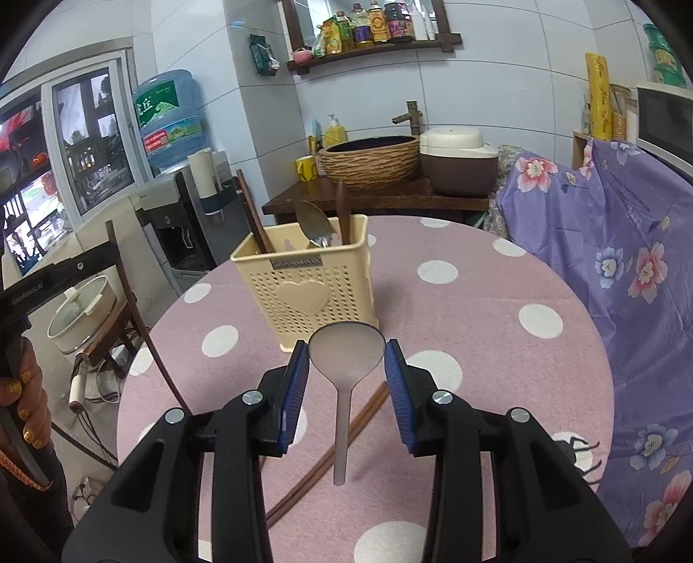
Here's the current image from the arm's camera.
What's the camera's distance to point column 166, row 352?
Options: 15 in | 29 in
15 in
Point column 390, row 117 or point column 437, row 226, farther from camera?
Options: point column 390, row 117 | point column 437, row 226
point column 390, row 117
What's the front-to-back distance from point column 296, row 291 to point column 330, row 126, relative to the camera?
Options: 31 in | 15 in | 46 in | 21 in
31 in
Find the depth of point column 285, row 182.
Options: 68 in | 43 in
43 in
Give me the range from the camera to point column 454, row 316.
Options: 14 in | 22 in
14 in
